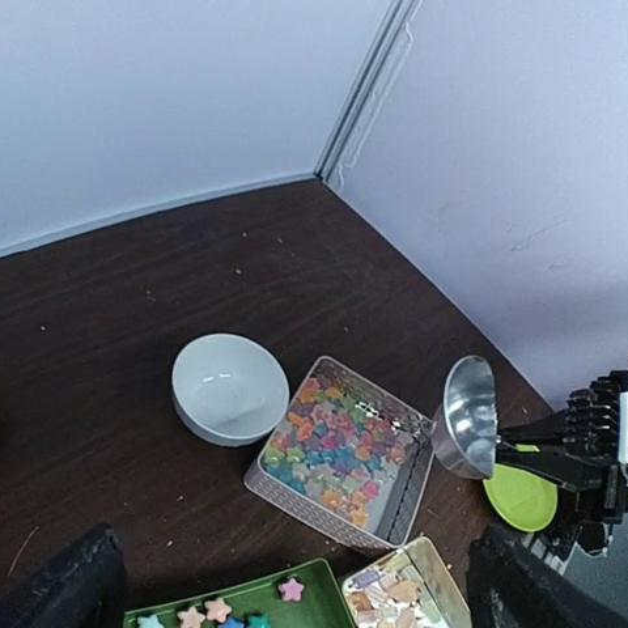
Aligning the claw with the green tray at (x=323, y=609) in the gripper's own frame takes 0.03 m to the right and 0.30 m down.
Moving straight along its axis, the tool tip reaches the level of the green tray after 0.15 m.
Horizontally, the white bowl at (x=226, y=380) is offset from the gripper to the left.
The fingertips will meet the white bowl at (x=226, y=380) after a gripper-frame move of 0.08 m to the left, 0.16 m down and 0.34 m forward.
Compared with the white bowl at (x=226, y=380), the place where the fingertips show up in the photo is lower.
